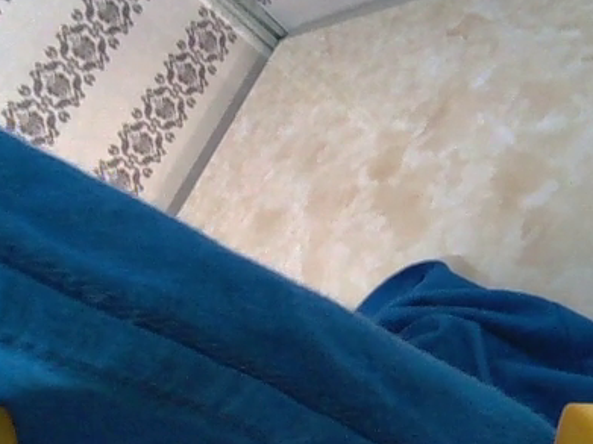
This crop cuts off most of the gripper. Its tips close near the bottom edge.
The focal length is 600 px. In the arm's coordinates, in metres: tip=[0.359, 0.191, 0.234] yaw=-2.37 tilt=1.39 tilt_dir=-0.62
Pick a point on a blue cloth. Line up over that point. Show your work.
Blue cloth: at (214, 417)
Going straight down, the gripper lands at: (288, 436)
Offset right in the image: about -0.004 m
Offset up in the image: about -0.001 m
Image right, in the arm's axes = (cos(yaw), sin(yaw)) = (cos(-2.37), sin(-2.37)) = (-0.717, -0.697)
Image up, in the arm's axes = (-sin(yaw), cos(yaw)) = (0.697, -0.717)
Move = offset right * image right + offset up * image up = -0.004 * (-0.717, -0.697) + (-0.001) * (0.697, -0.717) = (0.002, 0.004) m
Goal = tip + move = (0.359, 0.191) + (0.002, 0.004) = (0.361, 0.195) m
Length of the move = sqrt(0.002^2 + 0.004^2) = 0.004 m
Lined up before the move (within 0.02 m)? 0.004 < 0.02, so yes
